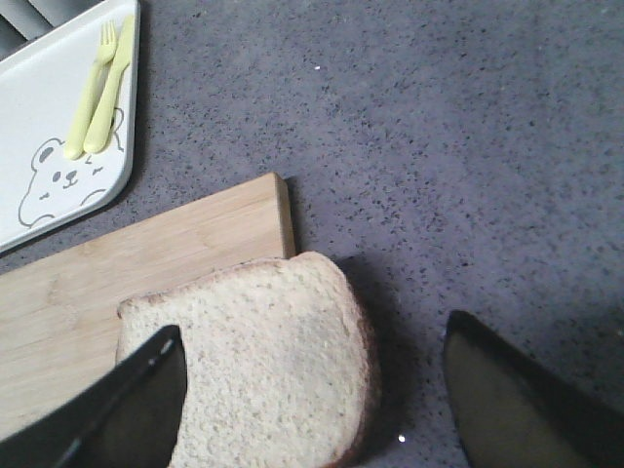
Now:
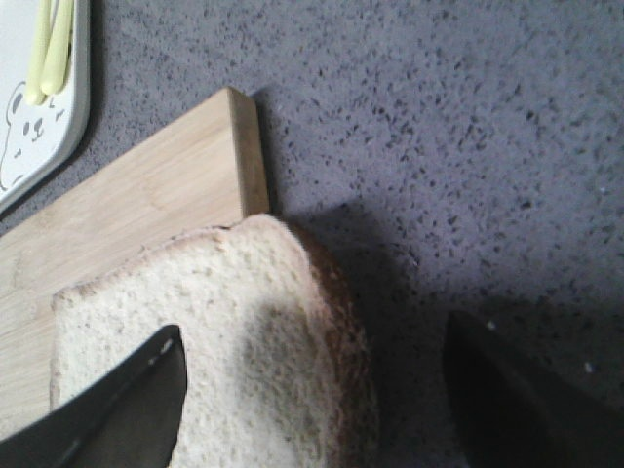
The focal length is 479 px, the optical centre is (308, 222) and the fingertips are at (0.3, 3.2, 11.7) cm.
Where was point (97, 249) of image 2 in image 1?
[149, 274]
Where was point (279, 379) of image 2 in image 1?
[324, 350]
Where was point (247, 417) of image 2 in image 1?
[300, 375]
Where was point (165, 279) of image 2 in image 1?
[233, 290]
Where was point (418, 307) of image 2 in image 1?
[401, 322]
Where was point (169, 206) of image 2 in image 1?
[220, 246]
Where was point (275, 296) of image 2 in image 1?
[321, 301]
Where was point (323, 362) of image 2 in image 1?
[355, 337]
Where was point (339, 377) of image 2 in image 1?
[366, 346]
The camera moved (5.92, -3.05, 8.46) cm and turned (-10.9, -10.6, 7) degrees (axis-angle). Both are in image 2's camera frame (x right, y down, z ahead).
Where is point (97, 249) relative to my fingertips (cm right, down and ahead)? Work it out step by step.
Match in image 1: (149, 274)
Lens distortion: small
Without the rotation = (149, 274) rotated by (10.9, 10.6, -7) degrees = (245, 195)
Shift in x = 245 - 97 = 148 px
Pixels from centre = 245 - 308 = -63 px
Depth = (focal length * move right - pixels from centre * move ahead) / shift = (479 * 5.92 - (-63) * 8.46) / 148 = (2835.68 - (-532.98)) / 148 = 3368.66 / 148 = 22.8 cm
Right of the camera ≈ -9.9 cm
Down from the camera ≈ 1.2 cm
From the fingertips = (right, down, depth) - fingertips = (-9.9, 1.2, 22.8) - (0.3, 3.2, 11.7) = (-10.2, -2.0, 11.1) cm
If I closed now, would that point be between the fingertips? no
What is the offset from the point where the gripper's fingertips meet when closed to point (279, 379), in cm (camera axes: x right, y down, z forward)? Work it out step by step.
Match in image 1: (324, 350)
Lens distortion: small
Without the rotation = (324, 350) rotated by (10.9, 10.6, -7) degrees = (422, 250)
Shift in x = 422 - 279 = 143 px
Pixels from centre = 422 - 308 = 114 px
Depth = (focal length * move right - pixels from centre * move ahead) / shift = (479 * 5.92 - 114 * 8.46) / 143 = (2835.68 - 964.44) / 143 = 1871.24 / 143 = 13.1 cm
Right of the camera = (x - centre x) * depth / focal length = (279 - 308) * 13.1 / 479 = -0.8 cm
Down from the camera = (y - centre y) * depth / focal length = (379 - 222) * 13.1 / 479 = 4.3 cm
From the fingertips = (right, down, depth) - fingertips = (-0.8, 4.3, 13.1) - (0.3, 3.2, 11.7) = (-1.1, 1.1, 1.4) cm
If I closed now, would that point be between the fingertips? maybe
